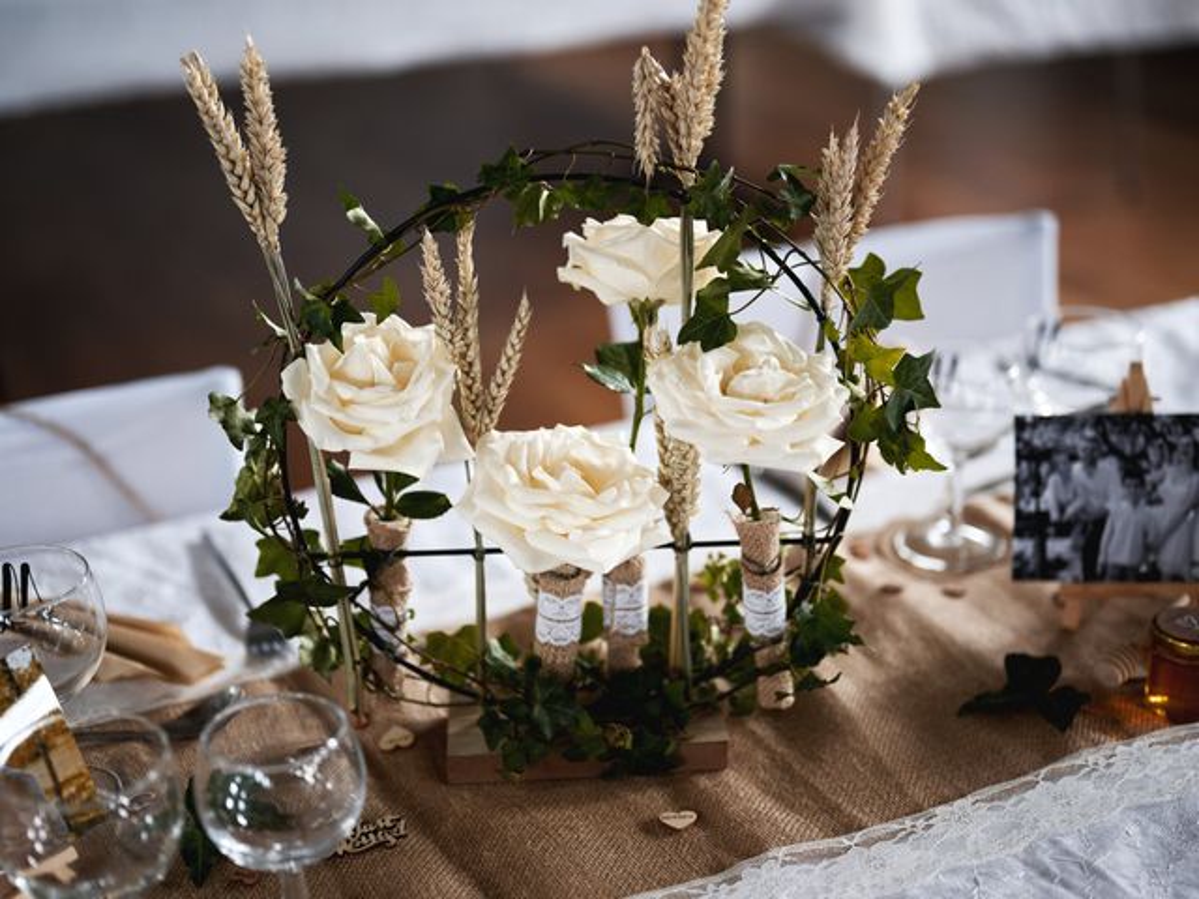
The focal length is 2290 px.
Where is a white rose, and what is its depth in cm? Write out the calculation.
Location: (562, 499)
Edge pixels: (471, 482), (662, 517)
Size in the image = sqrt((662 - 471)^2 + (517 - 482)^2) = 194 px
True size ≈ 10.4 cm
Distance = focal length * true size / size in the image = 2290 * 10.4 / 194 = 122.8 cm
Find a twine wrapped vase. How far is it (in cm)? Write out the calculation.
Location: (765, 604)
Edge pixels: (763, 510), (776, 708)
Size in the image = sqrt((776 - 763)^2 + (708 - 510)^2) = 198 px
True size ≈ 11.8 cm
Distance = focal length * true size / size in the image = 2290 * 11.8 / 198 = 136.5 cm
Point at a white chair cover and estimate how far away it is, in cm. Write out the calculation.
Location: (950, 281)
Edge pixels: (613, 330), (1055, 263)
Size in the image = sqrt((1055 - 613)^2 + (330 - 263)^2) = 447 px
True size ≈ 40.1 cm
Distance = focal length * true size / size in the image = 2290 * 40.1 / 447 = 205.4 cm
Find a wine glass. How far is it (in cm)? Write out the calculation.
Location: (960, 444)
Edge pixels: (945, 572), (973, 353)
Size in the image = sqrt((973 - 945)^2 + (572 - 353)^2) = 221 px
True size ≈ 15.4 cm
Distance = focal length * true size / size in the image = 2290 * 15.4 / 221 = 159.6 cm
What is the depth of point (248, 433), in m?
1.289
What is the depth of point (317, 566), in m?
1.319
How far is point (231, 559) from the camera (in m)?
1.606
